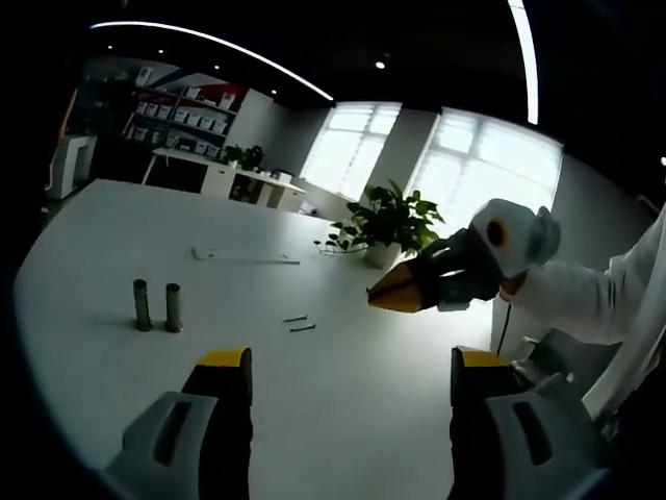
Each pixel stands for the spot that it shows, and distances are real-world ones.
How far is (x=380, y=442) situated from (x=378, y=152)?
3.494m

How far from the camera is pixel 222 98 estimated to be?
344.4cm

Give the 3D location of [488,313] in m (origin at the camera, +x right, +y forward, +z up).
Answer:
(0.794, 1.018, -0.329)

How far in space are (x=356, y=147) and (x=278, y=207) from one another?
64.77 inches

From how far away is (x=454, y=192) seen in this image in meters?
2.355

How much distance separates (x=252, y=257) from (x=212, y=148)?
5.072 metres

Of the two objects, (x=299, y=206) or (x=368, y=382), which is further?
(x=299, y=206)

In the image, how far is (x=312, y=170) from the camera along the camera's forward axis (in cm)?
408.8

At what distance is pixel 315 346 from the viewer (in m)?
0.326

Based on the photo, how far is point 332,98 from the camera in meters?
3.574

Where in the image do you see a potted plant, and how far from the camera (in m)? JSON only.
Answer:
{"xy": [387, 221], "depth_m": 0.852}

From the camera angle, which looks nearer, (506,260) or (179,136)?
(506,260)

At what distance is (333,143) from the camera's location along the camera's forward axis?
3.807 m

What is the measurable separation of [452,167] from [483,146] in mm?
524

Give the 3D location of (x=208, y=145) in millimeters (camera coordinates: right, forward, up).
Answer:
(-3139, 3847, 2476)

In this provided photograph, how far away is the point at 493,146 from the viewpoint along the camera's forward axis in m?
2.011

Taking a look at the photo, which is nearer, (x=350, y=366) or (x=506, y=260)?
(x=506, y=260)

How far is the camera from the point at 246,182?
146.31 inches
